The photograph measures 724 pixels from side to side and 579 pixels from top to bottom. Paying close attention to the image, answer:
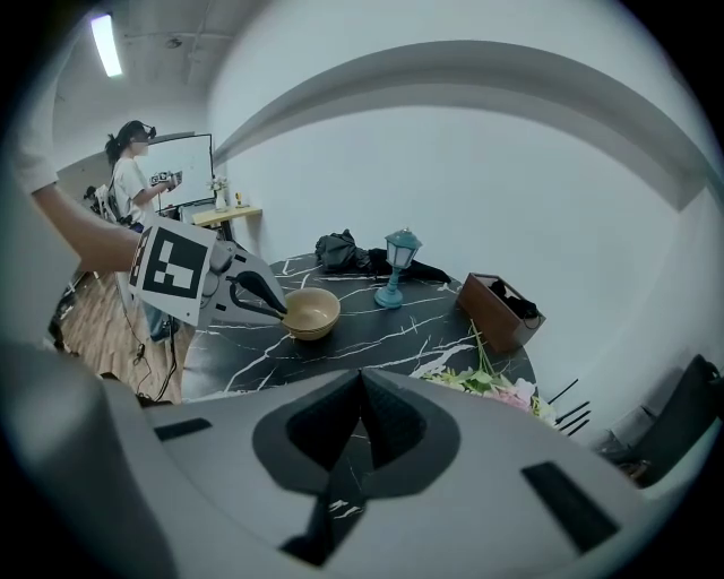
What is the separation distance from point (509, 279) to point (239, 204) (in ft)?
7.444

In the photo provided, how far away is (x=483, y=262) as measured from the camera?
528 millimetres

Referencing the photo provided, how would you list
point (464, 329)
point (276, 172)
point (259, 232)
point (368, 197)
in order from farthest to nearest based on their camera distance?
point (259, 232) > point (276, 172) > point (368, 197) > point (464, 329)

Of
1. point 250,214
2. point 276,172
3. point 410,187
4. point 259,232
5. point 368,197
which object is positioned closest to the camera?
point 410,187

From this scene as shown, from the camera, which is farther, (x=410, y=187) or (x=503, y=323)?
(x=410, y=187)

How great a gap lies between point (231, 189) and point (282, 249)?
1.411m

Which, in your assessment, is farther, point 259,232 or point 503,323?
point 259,232

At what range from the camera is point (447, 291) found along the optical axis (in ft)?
1.708

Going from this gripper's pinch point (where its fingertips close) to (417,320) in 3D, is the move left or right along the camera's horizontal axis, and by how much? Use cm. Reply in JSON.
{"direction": "right", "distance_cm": 14.4}

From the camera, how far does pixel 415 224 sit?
0.636 metres

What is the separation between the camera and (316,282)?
483 mm

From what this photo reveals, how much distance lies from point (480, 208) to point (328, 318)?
0.578 m

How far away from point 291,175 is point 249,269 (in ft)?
3.597

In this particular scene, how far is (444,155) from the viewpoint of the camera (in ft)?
1.526

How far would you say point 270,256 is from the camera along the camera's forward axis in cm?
155.4

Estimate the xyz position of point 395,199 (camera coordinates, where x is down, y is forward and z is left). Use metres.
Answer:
(-0.354, 0.644, -0.141)

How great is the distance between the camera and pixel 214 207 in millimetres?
1565

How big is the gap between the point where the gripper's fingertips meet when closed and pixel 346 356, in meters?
0.200

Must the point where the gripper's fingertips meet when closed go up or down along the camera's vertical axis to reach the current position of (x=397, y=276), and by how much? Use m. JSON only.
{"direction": "up", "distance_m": 0.077}

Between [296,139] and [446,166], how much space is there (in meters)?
0.904

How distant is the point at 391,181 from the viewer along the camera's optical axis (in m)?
0.620

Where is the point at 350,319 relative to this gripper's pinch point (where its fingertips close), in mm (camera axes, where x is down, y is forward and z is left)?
(20, 265, 16)

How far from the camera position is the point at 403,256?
34.9 cm

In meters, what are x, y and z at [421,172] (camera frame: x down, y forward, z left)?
(-0.417, 0.538, -0.222)

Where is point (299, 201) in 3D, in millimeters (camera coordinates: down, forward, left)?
(-552, 1013, 401)

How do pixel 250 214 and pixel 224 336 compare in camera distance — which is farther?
pixel 250 214

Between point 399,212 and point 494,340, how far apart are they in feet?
1.843
